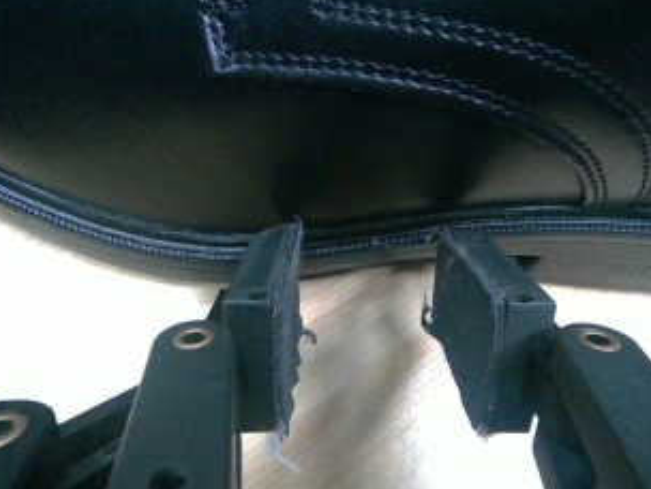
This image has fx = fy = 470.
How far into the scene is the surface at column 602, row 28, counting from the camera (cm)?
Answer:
5.5
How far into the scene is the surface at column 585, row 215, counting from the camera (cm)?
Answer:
8.5
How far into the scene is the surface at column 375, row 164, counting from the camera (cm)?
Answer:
8.4
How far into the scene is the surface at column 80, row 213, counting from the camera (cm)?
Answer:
8.9
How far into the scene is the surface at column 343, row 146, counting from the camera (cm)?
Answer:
8.1
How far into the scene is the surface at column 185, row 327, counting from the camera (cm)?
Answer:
6.8
